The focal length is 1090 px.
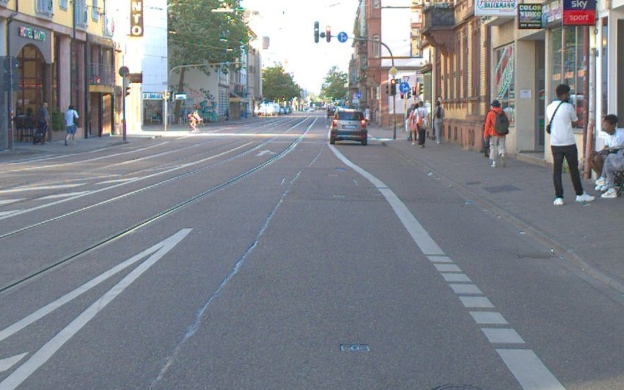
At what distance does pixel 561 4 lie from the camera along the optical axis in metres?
23.7

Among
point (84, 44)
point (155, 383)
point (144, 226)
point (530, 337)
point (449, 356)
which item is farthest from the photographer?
point (84, 44)

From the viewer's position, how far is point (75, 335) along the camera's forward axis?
7717 millimetres

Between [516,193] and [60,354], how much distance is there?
13244 mm

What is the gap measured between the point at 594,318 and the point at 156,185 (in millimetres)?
14821

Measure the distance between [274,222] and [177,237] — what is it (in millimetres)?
2093

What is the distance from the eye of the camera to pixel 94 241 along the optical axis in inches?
524

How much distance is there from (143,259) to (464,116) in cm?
3150

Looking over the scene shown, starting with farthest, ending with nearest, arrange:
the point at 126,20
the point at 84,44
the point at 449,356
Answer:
the point at 126,20 > the point at 84,44 > the point at 449,356

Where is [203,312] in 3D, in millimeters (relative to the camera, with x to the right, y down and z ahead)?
(-841, 864, 8529)

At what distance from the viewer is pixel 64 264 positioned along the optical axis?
1121 cm

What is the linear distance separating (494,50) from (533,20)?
347 inches

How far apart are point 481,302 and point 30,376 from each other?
4007 millimetres

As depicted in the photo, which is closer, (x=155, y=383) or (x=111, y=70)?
(x=155, y=383)

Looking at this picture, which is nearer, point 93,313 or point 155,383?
point 155,383

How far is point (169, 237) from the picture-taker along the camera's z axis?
1339 cm

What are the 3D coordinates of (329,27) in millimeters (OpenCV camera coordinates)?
(975, -8613, 58402)

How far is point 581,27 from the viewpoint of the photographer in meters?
25.9

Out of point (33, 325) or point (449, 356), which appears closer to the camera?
point (449, 356)

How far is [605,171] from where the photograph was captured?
17.5m

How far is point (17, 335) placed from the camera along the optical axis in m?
7.75

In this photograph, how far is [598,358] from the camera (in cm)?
713

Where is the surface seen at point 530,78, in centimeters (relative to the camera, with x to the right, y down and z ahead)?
(614, -312, 3023)
